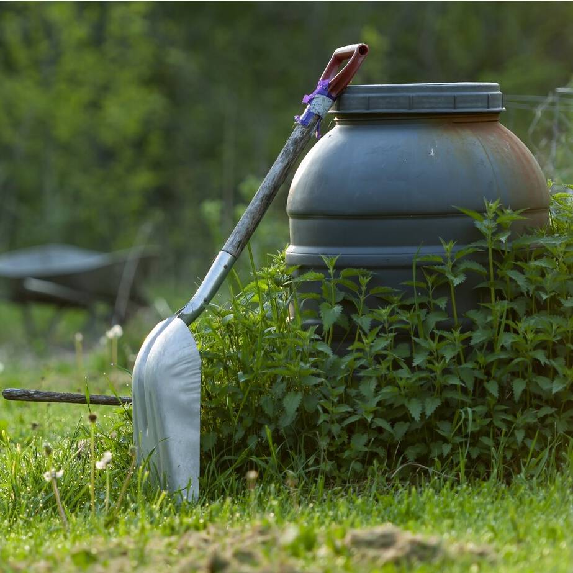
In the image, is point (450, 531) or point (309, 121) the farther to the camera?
point (309, 121)

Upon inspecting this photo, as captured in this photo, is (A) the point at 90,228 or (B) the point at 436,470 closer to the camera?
(B) the point at 436,470

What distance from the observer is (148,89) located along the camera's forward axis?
34.4m

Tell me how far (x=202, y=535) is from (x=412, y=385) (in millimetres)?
1335

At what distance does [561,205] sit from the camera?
6422 millimetres

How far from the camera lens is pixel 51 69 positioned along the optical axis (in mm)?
33437

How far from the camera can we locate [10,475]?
5.78 metres

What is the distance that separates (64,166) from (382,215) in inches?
1119

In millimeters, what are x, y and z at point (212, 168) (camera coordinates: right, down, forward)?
(-1427, -2260, 34406)

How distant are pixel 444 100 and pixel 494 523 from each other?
200 centimetres

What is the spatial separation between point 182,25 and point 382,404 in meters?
31.9

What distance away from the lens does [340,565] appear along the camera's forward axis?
12.5ft

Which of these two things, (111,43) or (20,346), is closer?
(20,346)

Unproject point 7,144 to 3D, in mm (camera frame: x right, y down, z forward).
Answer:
(-5196, -2638, 33469)

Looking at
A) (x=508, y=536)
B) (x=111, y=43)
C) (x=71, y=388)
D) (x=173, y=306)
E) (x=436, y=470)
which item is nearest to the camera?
(x=508, y=536)

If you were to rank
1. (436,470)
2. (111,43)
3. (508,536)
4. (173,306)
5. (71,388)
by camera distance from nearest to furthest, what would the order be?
1. (508,536)
2. (436,470)
3. (71,388)
4. (173,306)
5. (111,43)

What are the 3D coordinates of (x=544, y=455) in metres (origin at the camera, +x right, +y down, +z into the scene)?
(0.79, 0.52, 5.49)

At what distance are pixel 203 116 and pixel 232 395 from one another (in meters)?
29.5

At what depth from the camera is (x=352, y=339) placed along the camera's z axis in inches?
237

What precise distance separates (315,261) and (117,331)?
2.90 meters

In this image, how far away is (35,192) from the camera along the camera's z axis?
3453cm

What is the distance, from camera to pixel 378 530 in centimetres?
405

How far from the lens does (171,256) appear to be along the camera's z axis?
3053 cm
